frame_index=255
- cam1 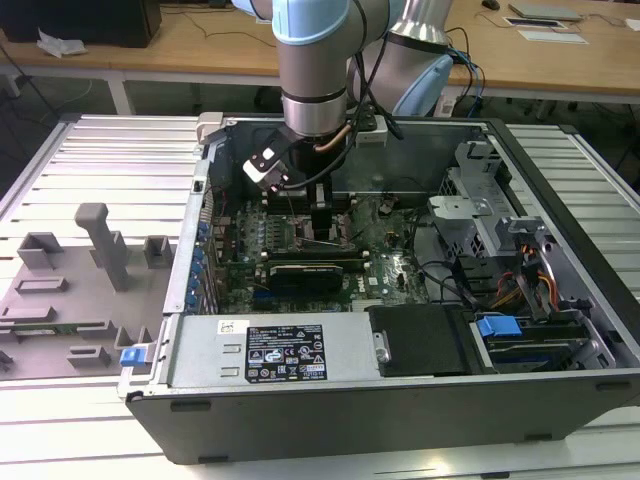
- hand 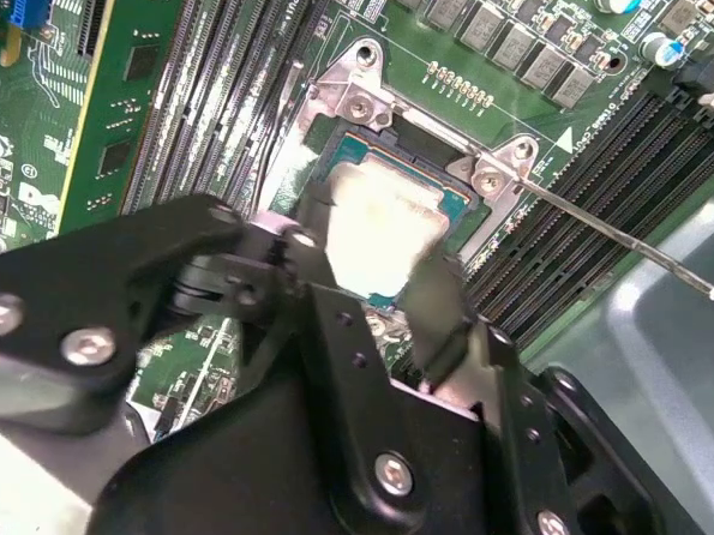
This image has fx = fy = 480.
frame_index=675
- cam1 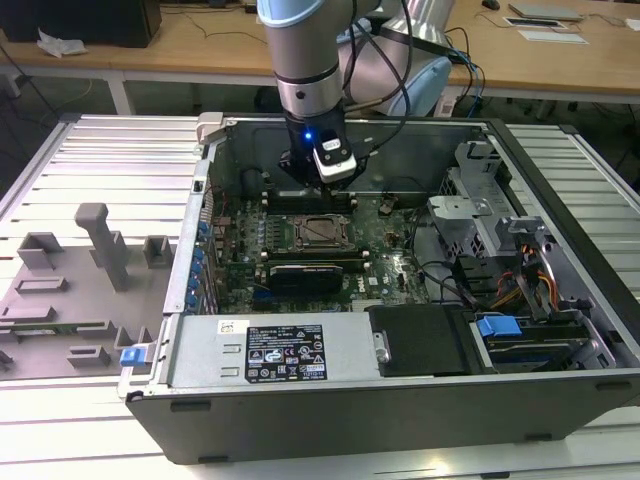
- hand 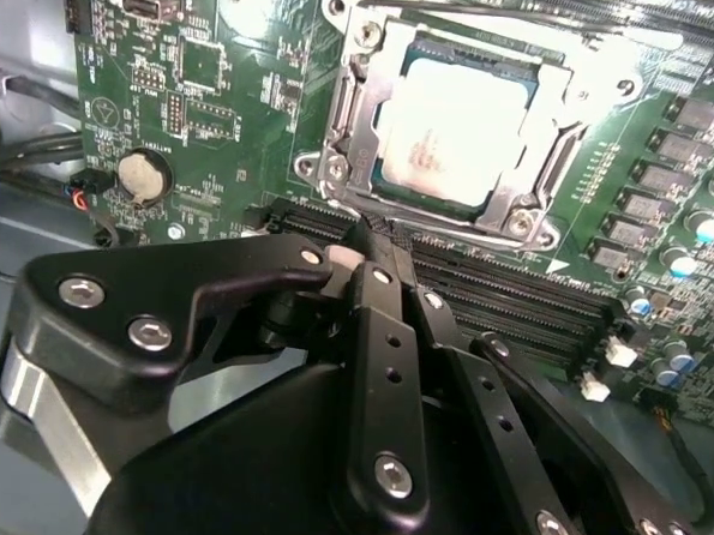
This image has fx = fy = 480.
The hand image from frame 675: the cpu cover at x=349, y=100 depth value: 6 in
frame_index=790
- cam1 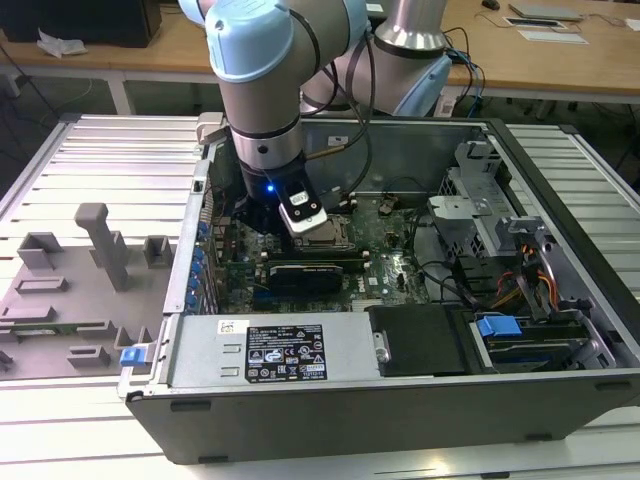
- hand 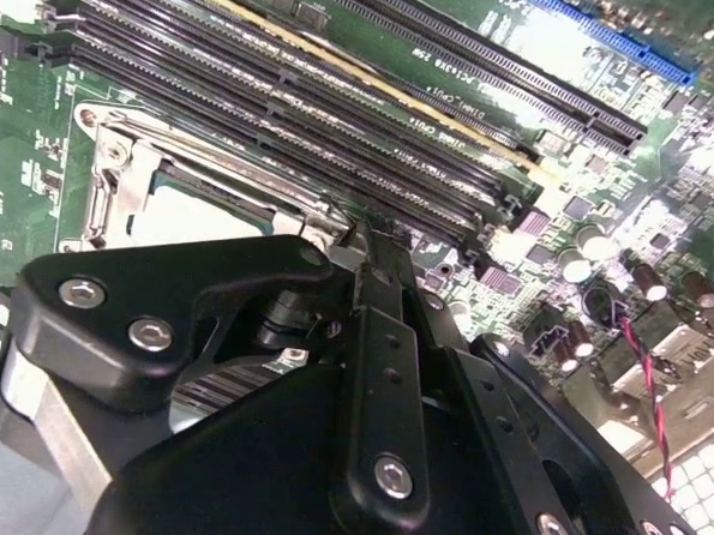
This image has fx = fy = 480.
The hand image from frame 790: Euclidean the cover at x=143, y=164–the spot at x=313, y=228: 2 in
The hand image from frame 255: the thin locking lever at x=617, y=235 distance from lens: 4 in
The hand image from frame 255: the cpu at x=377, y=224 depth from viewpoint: 6 in
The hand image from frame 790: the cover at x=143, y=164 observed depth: 6 in
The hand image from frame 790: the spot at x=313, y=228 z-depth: 6 in
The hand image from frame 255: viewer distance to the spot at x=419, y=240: 6 in
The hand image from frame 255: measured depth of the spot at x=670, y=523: 3 in
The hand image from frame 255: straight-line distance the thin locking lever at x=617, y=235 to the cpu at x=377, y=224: 3 in
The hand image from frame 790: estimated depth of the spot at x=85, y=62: 5 in
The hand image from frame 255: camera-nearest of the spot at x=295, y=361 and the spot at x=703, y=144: the spot at x=295, y=361
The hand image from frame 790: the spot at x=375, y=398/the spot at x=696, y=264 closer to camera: the spot at x=375, y=398
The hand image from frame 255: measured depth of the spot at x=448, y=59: 5 in
